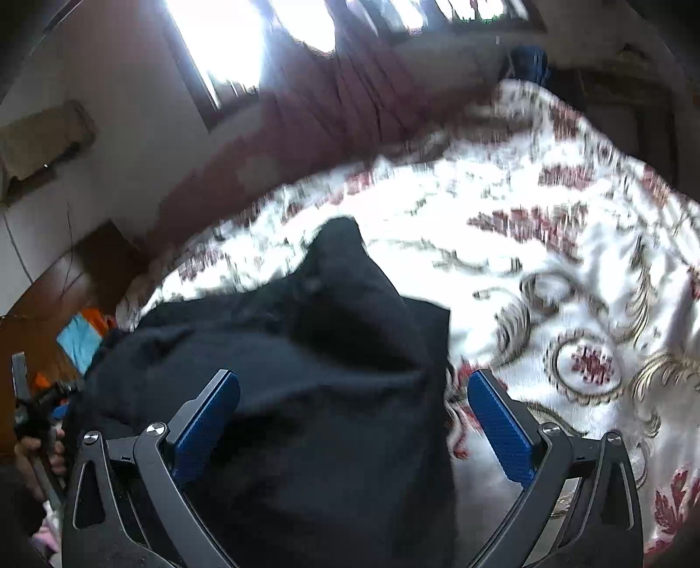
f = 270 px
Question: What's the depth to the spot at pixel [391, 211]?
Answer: 30.9 centimetres from the camera.

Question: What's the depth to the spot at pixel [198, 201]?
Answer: 114.6 centimetres from the camera.

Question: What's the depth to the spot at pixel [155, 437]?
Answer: 5.6 centimetres from the camera.

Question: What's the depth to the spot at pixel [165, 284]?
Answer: 60.0 centimetres from the camera.

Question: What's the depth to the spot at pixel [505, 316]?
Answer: 15.0 centimetres from the camera.

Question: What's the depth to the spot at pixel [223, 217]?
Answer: 120.2 centimetres from the camera.

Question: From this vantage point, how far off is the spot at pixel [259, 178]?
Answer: About 109.7 centimetres.

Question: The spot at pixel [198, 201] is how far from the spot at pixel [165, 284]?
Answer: 76.5 centimetres or so.

